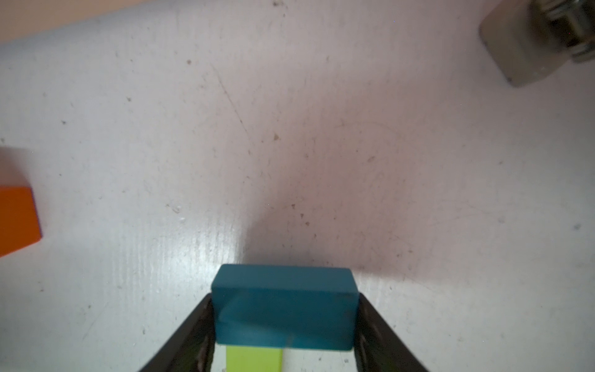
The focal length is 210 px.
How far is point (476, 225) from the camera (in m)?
0.10
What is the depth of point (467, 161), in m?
0.10
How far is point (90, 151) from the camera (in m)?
0.10
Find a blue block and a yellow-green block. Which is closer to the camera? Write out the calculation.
Blue block: at (279, 306), depth ≈ 8.4 cm
Yellow-green block: at (244, 359), depth ≈ 11.0 cm
Compare the depths: 8.4 < 11.0
Closer: blue block
